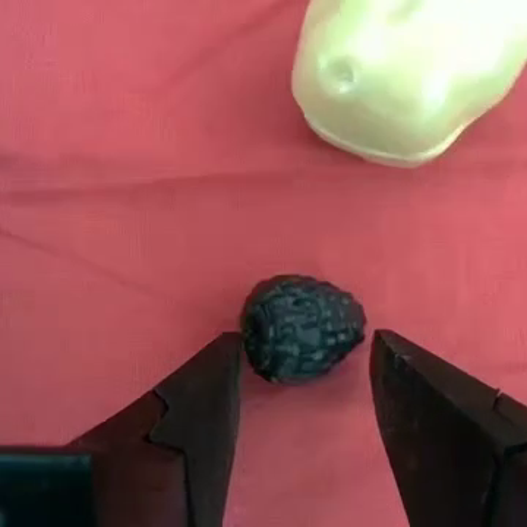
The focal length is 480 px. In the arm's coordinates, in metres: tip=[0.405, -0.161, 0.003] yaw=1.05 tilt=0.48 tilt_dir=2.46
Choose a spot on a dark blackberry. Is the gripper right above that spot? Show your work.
Dark blackberry: pixel (302, 321)
Spot straight below the gripper: (294, 351)
Gap right in the picture ≈ 0.000 m
Gap up in the picture ≈ 0.007 m
Picture right, in the arm's axes = (cos(yaw), sin(yaw)) = (cos(1.05), sin(1.05)) = (0.498, 0.867)
Picture up, in the arm's axes = (-sin(yaw), cos(yaw)) = (-0.867, 0.498)
Move = gap right × picture right + gap up × picture up = 0.000 × (0.498, 0.867) + 0.007 × (-0.867, 0.498) = (-0.006, 0.003) m
Target = tip + move = (0.405, -0.161) + (-0.006, 0.003) = (0.399, -0.158) m
Length of the move = √((-0.006)² + 0.003²) = 0.007 m
Lined up (within 0.02 m)? 0.007 < 0.02, so yes
